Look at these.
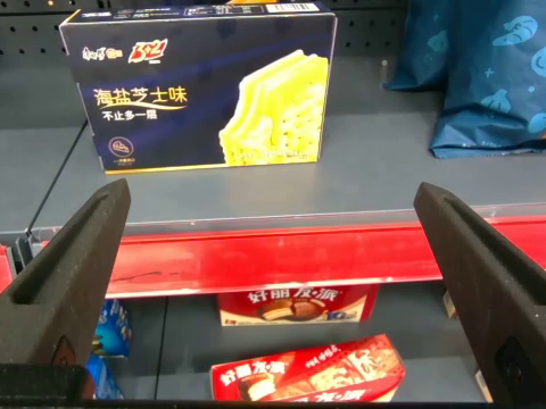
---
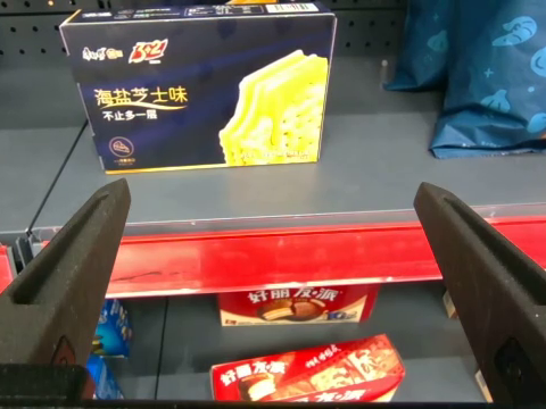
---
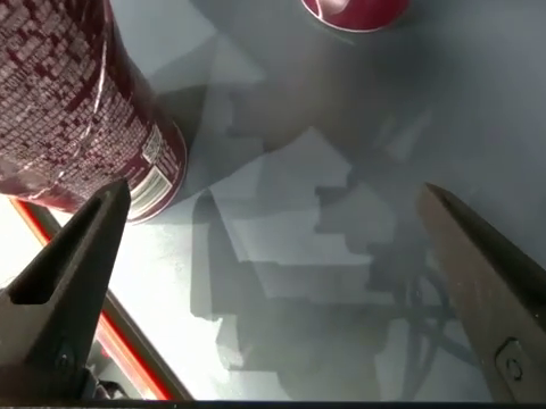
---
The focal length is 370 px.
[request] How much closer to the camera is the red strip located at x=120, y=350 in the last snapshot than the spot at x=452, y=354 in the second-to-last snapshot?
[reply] 0.432 m
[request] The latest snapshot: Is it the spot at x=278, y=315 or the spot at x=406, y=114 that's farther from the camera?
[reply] the spot at x=406, y=114
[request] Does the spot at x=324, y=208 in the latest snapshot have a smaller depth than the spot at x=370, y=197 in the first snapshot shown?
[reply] yes
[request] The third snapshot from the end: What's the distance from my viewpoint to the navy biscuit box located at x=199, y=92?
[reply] 0.253 m
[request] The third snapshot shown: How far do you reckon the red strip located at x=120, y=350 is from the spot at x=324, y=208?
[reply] 0.127 m
